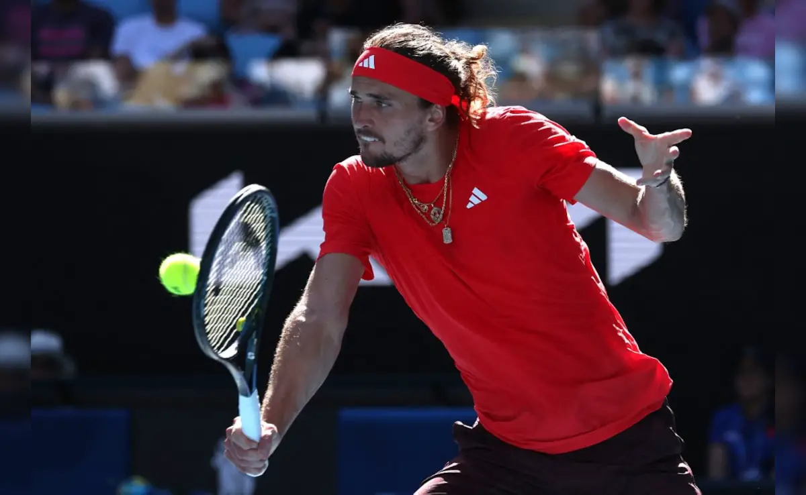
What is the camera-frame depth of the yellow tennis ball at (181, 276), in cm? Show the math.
Edges: (179, 252), (179, 295)
True size across the line of sight ≈ 11.7 cm
Size in the image = 295 - 252 = 43 px
Focal length ≈ 2420 px
Distance = focal length × true size / size in the image = 2420 × 11.7 / 43 = 658.5 cm
